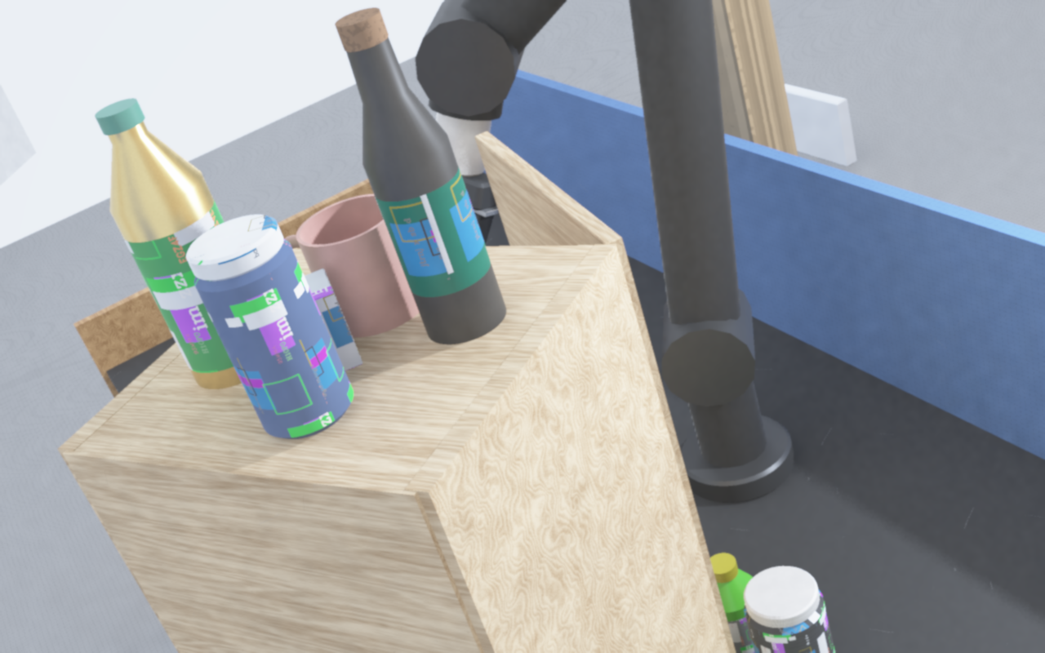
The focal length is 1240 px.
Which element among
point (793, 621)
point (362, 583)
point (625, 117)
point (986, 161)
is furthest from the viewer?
point (986, 161)

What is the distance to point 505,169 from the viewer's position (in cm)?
113.4

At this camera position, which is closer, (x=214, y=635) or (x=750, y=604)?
(x=214, y=635)

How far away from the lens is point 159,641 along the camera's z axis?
8.796ft

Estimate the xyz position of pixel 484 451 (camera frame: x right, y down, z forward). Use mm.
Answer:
(-24, 79, 779)

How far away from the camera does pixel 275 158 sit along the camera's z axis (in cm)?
512.7

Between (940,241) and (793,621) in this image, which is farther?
(940,241)

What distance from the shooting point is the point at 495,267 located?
0.951 metres

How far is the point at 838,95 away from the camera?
407.6 cm

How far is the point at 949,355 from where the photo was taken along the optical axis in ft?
4.951

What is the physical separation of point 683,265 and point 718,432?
237mm

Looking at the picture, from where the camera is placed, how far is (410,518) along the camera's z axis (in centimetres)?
74.7

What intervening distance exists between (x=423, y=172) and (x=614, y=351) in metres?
0.218

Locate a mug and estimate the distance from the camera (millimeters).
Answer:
(357, 264), 884 millimeters

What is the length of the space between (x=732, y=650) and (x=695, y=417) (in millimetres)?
420

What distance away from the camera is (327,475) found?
0.775 meters

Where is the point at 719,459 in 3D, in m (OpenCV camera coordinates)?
(0.246, 0.166, 1.542)

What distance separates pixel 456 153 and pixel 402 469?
70.3cm
